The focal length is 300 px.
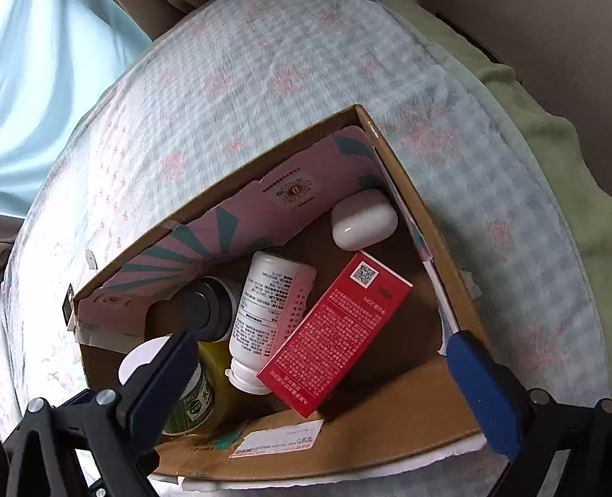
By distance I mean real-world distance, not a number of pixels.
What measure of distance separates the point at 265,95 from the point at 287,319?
0.24m

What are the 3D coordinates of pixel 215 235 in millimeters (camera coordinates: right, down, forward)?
(-65, -9, 205)

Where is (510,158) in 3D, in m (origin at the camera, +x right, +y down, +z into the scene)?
(0.159, -0.071, 0.181)

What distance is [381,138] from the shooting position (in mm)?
128

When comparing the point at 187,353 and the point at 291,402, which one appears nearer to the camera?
the point at 187,353

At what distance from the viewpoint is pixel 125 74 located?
19.52 inches

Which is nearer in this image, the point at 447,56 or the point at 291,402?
the point at 291,402

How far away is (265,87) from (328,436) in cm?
33.5

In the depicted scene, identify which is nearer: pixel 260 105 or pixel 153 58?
pixel 260 105

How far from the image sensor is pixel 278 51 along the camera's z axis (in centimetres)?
30.3

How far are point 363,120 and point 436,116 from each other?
0.404 ft

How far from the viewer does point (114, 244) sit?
363 mm

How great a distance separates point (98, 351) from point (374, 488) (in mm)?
289

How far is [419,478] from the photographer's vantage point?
0.17m

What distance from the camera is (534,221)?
0.557 ft

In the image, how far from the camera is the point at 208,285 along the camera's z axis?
0.23 metres

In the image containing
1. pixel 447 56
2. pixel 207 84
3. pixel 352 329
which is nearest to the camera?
pixel 352 329

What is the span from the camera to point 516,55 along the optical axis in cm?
30.0

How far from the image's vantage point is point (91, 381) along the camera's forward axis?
0.21 meters

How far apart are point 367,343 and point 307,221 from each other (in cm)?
10.4

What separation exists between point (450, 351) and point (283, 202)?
0.14 metres

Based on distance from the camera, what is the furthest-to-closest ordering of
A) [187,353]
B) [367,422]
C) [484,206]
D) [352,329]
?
[484,206] > [352,329] > [367,422] > [187,353]

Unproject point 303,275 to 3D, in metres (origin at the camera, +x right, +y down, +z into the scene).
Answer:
(-0.002, 0.019, 0.204)
